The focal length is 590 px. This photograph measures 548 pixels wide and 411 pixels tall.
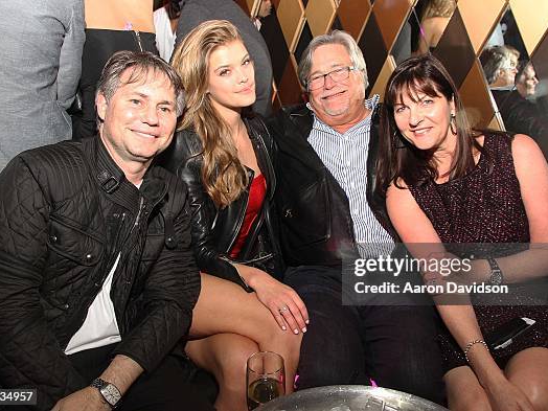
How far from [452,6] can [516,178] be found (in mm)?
978

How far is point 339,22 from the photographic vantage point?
3.13 meters

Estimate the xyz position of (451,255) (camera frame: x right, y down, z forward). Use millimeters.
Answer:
(582, 165, 1933)

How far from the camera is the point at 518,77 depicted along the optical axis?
7.82 feet

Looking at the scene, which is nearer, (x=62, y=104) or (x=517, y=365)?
(x=517, y=365)

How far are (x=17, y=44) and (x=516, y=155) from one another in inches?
63.0

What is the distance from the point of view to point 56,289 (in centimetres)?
161

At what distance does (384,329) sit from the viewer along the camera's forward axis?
1909 millimetres

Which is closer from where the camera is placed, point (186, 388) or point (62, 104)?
point (186, 388)

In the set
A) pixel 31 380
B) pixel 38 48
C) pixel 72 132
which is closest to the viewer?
pixel 31 380

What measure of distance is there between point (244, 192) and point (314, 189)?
0.26 m

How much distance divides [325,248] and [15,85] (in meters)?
1.16

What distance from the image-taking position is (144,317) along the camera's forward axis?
5.79 ft

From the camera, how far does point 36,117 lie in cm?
192

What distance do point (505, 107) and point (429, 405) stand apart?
160cm

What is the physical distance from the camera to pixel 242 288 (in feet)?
6.49

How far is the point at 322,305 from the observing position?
1.96 m

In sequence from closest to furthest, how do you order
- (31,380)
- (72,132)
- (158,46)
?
(31,380) → (72,132) → (158,46)

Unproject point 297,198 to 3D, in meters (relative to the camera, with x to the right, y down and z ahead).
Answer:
(0.09, -0.03, 2.19)

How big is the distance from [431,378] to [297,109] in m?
1.13

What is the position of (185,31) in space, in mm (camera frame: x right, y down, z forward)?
(-365, -717, 2450)

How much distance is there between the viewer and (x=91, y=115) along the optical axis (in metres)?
2.23

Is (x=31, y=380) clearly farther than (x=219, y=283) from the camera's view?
No
